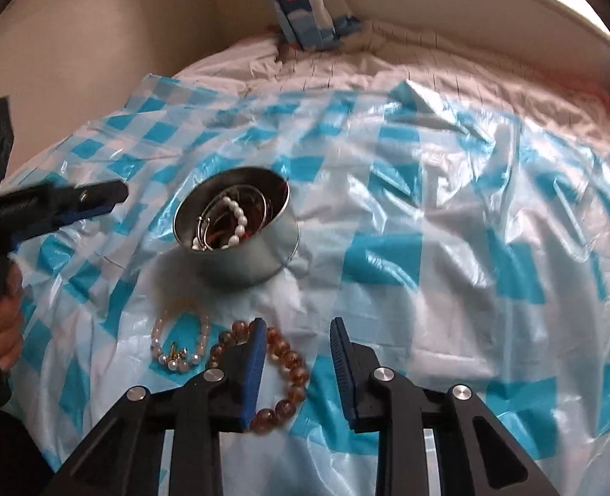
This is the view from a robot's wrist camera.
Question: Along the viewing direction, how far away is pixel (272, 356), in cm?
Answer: 15.3 cm.

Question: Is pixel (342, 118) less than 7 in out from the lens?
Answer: No.

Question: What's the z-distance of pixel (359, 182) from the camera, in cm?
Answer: 25.4 cm.

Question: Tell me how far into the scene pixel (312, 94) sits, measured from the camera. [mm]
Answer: 477 mm.

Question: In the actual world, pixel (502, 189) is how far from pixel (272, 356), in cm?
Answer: 24.7 cm.

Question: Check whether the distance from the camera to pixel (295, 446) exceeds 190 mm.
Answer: No.

